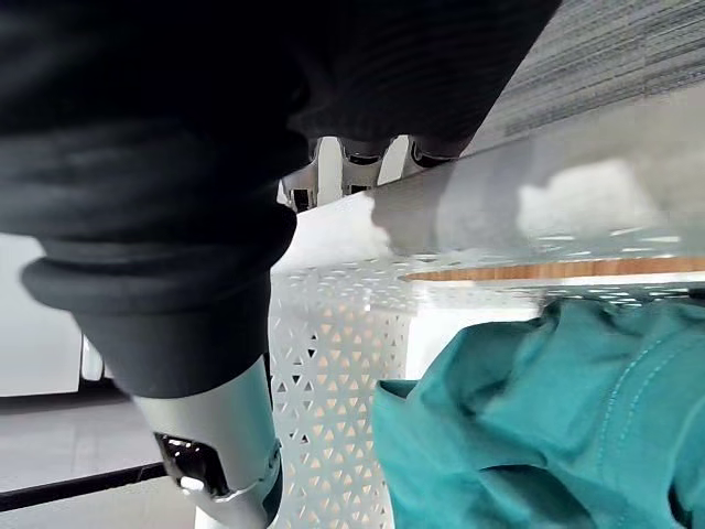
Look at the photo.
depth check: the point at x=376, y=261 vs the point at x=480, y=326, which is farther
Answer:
The point at x=480, y=326, it's more distant.
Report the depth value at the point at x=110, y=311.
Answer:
It's roughly 0.05 meters from the lens.
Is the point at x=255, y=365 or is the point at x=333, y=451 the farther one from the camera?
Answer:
My answer is the point at x=333, y=451.
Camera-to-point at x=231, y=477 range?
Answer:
Roughly 0.08 meters from the viewpoint.
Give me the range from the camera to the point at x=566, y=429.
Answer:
Its depth is about 0.12 meters.
